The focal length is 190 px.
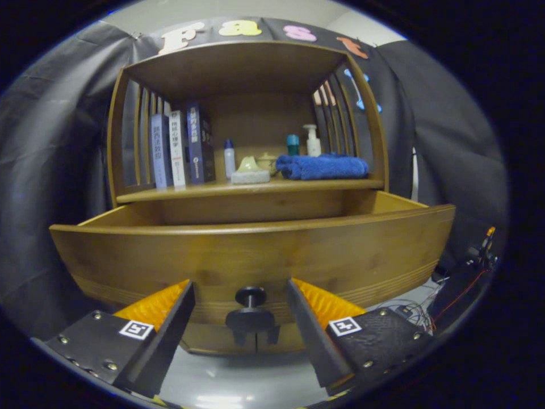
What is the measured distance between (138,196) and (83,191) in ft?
1.592

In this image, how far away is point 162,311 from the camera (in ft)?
0.258

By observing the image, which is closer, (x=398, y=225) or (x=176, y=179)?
(x=398, y=225)

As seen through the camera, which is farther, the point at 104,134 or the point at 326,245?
the point at 104,134

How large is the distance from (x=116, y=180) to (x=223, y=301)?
13.33 inches

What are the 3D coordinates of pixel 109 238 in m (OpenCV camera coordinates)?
(-0.148, 0.035, 0.120)

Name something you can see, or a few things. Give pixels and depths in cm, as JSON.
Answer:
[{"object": "dark knob", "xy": [251, 297], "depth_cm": 13.5}, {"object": "countertop", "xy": [214, 192], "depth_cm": 29.6}]

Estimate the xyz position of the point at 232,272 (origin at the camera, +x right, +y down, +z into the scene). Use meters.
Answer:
(-0.031, 0.062, 0.137)

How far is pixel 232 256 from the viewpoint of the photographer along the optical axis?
0.134 meters

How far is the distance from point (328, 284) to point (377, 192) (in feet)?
0.842

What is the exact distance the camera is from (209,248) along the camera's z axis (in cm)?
13.1

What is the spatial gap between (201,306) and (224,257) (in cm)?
7.1

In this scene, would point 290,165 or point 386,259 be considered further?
point 290,165

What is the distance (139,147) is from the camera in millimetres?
352

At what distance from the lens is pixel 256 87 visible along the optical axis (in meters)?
0.527

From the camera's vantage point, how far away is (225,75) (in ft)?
1.359

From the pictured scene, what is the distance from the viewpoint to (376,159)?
13.49 inches

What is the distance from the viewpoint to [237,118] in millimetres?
598
